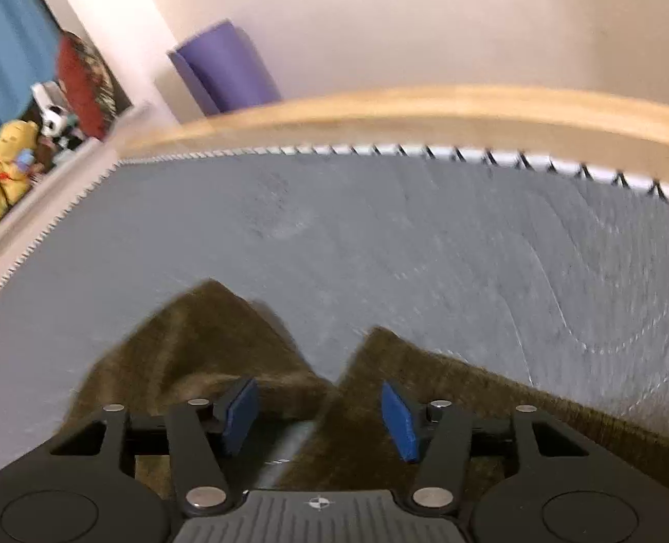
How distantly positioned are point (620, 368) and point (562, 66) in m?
0.60

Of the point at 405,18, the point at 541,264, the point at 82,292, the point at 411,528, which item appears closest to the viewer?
the point at 411,528

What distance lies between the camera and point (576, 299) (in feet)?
0.59

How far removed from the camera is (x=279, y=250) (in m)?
0.32

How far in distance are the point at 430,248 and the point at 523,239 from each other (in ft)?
0.21

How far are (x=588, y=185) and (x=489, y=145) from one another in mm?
92

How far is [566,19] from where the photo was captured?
446mm

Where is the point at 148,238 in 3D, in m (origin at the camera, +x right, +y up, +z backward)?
(-0.253, 0.049, -0.488)

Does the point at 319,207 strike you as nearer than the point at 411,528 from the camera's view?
No

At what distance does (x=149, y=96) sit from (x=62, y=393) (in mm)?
1084

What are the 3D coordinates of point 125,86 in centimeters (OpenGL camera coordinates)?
(-65.6, 60.3, -100.6)

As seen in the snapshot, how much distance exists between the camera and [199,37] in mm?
803

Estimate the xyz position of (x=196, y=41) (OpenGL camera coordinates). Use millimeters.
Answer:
(-338, 583, -803)

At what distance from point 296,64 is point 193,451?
0.99 m

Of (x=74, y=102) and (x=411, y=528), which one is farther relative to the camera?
(x=74, y=102)

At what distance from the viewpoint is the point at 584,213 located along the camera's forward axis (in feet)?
0.72

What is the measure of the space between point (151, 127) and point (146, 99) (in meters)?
0.10

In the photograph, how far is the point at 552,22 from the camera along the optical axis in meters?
0.47

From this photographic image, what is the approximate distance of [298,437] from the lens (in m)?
0.18

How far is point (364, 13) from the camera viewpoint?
0.67 meters

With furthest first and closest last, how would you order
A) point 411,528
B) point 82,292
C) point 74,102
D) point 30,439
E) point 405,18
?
point 74,102 > point 405,18 > point 82,292 > point 30,439 > point 411,528

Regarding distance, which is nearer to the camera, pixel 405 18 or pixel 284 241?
pixel 284 241

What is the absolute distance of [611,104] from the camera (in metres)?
0.23
